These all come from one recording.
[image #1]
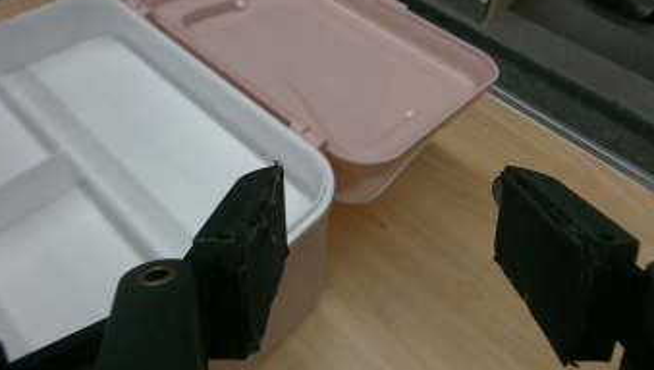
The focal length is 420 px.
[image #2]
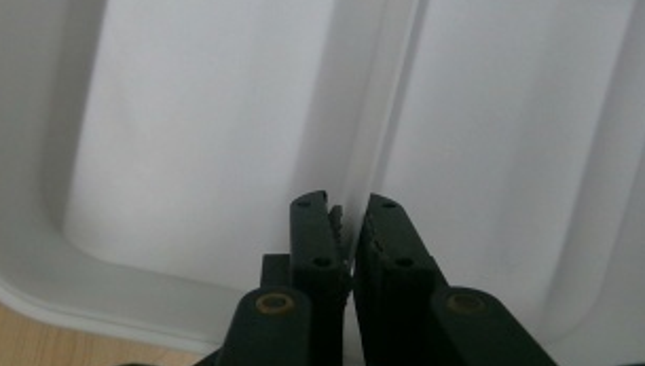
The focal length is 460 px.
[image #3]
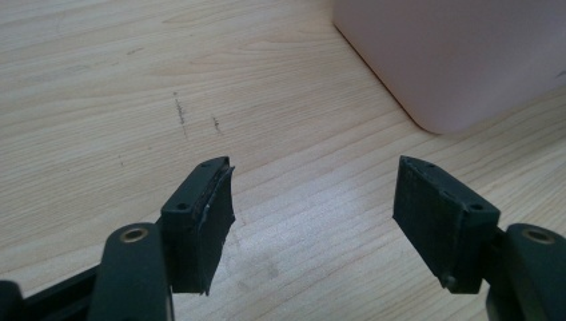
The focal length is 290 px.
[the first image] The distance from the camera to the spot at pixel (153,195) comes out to 210 mm.
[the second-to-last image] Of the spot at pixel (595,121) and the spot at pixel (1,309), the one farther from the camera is the spot at pixel (1,309).
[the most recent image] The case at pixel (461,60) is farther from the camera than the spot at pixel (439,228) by 71 mm.
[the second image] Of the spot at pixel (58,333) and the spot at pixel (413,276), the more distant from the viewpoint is the spot at pixel (58,333).
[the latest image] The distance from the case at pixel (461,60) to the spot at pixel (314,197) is 107 mm.
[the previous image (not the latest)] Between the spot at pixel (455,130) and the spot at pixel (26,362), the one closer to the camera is the spot at pixel (455,130).
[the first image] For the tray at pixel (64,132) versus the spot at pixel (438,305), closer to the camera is the tray at pixel (64,132).
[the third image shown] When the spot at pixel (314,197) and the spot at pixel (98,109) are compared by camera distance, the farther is the spot at pixel (98,109).
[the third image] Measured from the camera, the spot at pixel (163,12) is 249 mm away.
